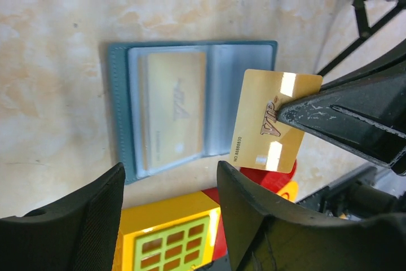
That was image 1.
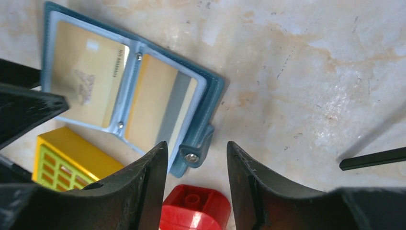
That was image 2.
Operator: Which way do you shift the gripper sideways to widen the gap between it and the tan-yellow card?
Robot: right
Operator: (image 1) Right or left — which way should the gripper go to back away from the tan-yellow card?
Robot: left
